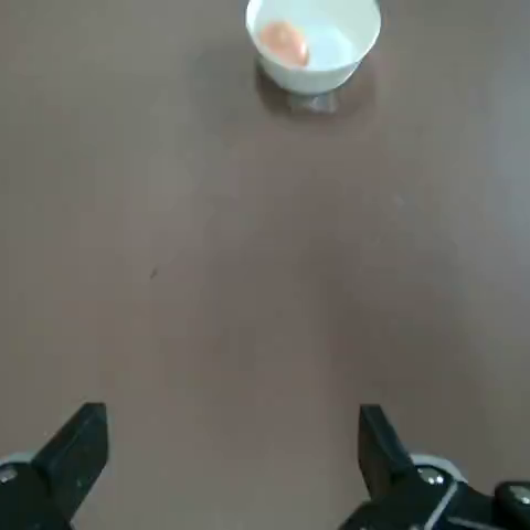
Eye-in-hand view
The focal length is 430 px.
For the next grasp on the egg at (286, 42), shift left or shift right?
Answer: Right.
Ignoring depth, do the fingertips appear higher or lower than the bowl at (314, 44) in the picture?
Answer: Lower.
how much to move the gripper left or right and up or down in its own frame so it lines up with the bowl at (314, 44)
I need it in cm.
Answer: 5.7 cm right / 23.3 cm up.
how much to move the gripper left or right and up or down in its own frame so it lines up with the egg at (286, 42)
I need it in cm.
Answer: 3.0 cm right / 22.7 cm up.
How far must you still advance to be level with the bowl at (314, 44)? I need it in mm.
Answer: 282 mm.
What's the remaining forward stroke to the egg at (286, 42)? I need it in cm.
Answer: 26.1 cm.
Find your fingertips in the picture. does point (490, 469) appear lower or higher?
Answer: Lower.
